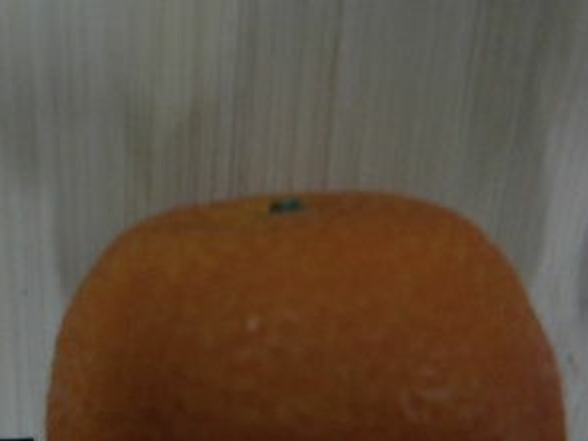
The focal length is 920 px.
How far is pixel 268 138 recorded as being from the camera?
0.15 m

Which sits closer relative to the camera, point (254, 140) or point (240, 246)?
point (240, 246)

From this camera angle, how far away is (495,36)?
0.15m

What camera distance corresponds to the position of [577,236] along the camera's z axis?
0.17 m

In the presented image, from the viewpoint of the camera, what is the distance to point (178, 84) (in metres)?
0.15

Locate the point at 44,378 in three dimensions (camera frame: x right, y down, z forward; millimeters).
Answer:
(-46, 29, 173)

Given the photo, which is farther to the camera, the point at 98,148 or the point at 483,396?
the point at 98,148

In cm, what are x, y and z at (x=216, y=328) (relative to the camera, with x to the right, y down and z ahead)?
(-0.9, 1.3, 11.1)

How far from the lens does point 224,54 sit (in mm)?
148

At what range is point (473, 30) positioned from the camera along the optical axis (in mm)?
151

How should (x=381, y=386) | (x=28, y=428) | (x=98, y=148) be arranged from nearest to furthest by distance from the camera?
(x=381, y=386), (x=98, y=148), (x=28, y=428)

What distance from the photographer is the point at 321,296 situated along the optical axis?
0.368 ft

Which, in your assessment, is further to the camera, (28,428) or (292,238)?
(28,428)

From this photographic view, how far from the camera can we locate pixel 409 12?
14.8 centimetres

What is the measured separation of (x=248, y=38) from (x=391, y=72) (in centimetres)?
2.5

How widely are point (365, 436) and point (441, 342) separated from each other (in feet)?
0.05

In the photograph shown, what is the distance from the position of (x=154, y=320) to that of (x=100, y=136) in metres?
0.05

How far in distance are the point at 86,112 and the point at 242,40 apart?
0.093 ft

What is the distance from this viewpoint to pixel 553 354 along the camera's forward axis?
18.0cm

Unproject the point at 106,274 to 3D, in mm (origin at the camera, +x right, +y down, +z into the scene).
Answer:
(-26, 7, 126)

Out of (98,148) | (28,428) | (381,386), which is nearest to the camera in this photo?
(381,386)

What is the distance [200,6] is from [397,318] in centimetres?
6.1

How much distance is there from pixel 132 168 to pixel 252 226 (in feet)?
0.14
